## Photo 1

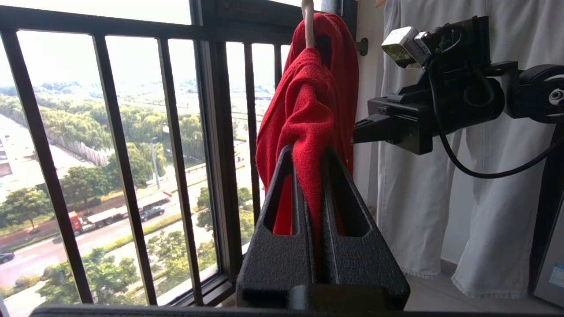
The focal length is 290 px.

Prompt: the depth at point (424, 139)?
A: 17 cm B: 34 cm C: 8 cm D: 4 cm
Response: B

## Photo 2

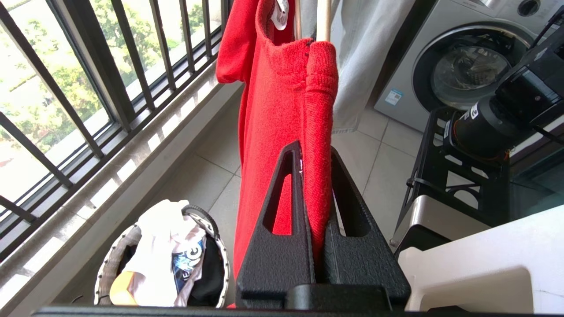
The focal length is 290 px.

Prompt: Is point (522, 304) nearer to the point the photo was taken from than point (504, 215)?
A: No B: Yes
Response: B

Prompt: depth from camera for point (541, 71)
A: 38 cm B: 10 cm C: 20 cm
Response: A

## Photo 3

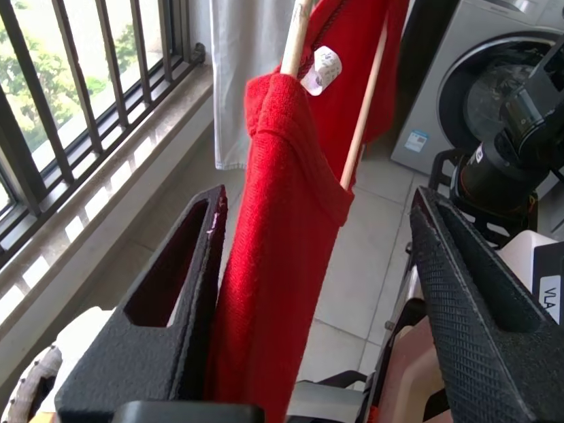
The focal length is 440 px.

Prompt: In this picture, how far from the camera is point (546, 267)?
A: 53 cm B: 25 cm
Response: B

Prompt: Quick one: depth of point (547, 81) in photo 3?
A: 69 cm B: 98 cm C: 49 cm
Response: C

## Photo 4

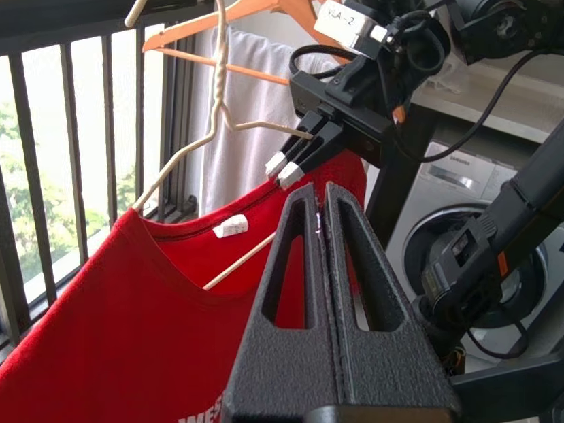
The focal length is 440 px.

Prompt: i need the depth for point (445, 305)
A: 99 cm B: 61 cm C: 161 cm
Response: B

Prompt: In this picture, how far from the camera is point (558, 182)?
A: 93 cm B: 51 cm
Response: B

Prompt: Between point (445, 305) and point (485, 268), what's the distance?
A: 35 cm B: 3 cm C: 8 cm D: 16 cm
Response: C

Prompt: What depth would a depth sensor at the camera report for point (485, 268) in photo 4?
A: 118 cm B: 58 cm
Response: B

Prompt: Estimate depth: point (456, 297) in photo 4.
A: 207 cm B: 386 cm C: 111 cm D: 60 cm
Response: D

